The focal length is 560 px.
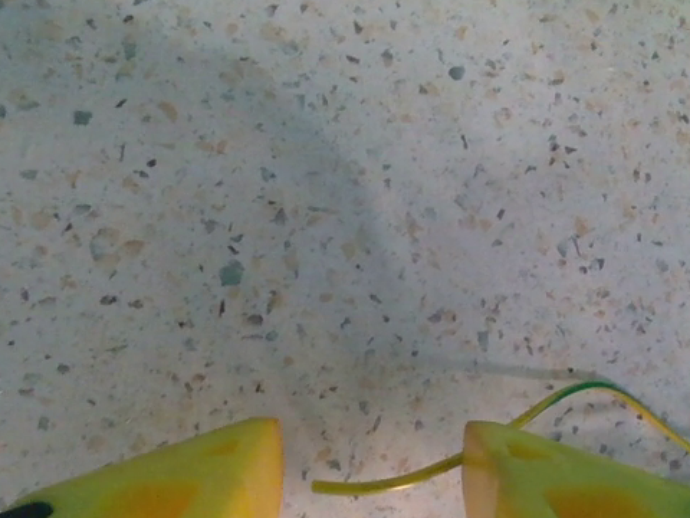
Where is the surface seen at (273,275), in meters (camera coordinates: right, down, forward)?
(-0.014, 0.003, 0.110)

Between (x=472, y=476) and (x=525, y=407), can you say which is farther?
(x=525, y=407)

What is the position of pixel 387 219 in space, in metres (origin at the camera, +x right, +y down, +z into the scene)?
(0.009, -0.008, 0.115)

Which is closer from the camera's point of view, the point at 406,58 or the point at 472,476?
the point at 472,476

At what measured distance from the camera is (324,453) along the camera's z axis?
4.43 inches

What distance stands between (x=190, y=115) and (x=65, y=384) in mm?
54

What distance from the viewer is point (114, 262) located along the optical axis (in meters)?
0.104

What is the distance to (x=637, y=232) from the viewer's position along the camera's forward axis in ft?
0.419

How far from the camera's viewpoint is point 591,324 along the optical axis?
0.411ft

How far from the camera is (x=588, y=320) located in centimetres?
12.5

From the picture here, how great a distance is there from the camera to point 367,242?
0.373 ft

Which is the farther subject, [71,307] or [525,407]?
[525,407]

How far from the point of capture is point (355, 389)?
0.114 m

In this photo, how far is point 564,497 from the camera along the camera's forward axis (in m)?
0.069

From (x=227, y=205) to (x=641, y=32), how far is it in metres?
0.104

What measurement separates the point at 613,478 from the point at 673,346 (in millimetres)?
75

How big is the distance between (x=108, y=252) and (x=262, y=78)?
1.72 inches

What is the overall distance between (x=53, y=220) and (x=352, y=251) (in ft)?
0.181

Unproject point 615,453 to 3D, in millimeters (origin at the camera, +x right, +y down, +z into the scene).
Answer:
(63, 45, 128)

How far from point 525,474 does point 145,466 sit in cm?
4.9

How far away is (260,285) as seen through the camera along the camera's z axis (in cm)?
10.9
